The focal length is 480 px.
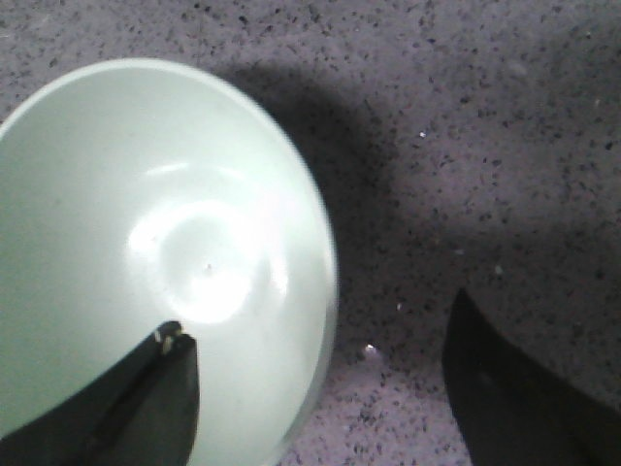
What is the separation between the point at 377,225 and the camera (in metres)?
0.177

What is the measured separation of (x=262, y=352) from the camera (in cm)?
18.2

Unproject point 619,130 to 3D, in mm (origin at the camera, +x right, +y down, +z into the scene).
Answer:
(101, -30, 156)

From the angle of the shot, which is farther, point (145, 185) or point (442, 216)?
point (145, 185)

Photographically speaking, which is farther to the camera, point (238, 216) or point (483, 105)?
point (238, 216)

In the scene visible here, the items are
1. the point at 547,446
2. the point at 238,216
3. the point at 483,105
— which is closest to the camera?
the point at 547,446

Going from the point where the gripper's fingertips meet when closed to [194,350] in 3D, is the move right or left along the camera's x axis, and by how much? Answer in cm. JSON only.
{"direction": "left", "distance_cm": 2.6}

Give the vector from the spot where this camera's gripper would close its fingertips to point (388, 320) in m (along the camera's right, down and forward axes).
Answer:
(0.027, 0.004, 0.059)

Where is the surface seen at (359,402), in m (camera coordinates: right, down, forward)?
(0.019, 0.067, 0.178)

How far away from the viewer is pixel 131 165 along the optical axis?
185 millimetres

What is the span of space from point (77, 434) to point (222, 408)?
1.25 inches

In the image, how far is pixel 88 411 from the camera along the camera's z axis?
2.87 inches

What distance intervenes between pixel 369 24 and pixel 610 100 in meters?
0.086

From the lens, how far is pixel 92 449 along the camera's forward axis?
0.066 m

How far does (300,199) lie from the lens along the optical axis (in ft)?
0.463

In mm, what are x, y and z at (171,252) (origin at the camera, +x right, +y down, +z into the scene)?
(-57, 13, 200)

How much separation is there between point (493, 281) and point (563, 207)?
0.109 ft

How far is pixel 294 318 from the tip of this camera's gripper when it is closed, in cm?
6.3

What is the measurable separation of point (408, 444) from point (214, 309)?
0.289 feet

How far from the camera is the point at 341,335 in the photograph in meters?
0.181

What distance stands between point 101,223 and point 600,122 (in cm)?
18.6

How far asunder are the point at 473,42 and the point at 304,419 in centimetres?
13.7

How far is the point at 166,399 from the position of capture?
8.3cm

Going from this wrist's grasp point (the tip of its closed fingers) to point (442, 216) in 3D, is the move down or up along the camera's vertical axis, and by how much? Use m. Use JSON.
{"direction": "up", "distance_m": 0.034}

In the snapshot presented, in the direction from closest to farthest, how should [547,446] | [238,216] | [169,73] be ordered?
[547,446] < [169,73] < [238,216]

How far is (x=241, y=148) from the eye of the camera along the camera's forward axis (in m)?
0.165

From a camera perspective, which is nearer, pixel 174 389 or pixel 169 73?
pixel 174 389
